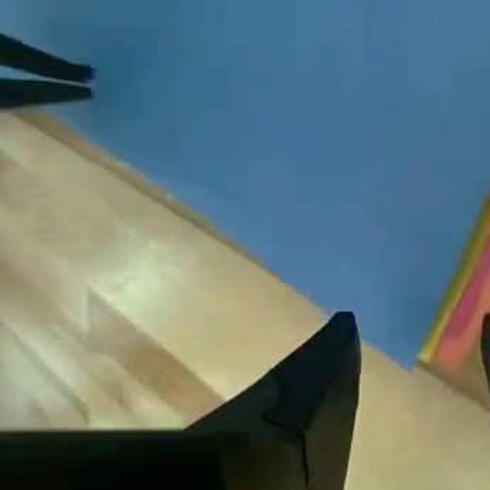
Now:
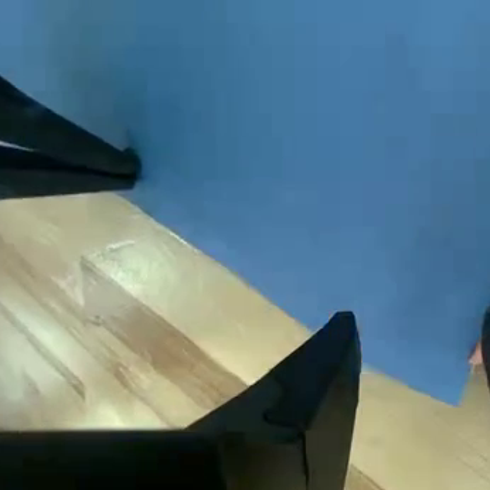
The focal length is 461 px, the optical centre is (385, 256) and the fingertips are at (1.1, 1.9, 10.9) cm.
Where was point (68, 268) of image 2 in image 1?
[76, 299]
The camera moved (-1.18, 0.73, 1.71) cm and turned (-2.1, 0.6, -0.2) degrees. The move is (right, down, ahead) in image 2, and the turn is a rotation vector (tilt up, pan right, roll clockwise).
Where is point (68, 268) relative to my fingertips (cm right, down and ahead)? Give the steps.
Same point in image 1: (76, 299)
Lens distortion: small, but there's too little parallax to triangulate reliably
Estimated depth ≈ 24.6 cm
Right of the camera ≈ -17.1 cm
Down from the camera ≈ 0.6 cm
From the fingertips = (right, down, depth) − fingertips = (-17.1, 0.6, 24.6) − (1.1, 1.9, 10.9) = (-18.2, -1.3, 13.7) cm
Between the fingers? no
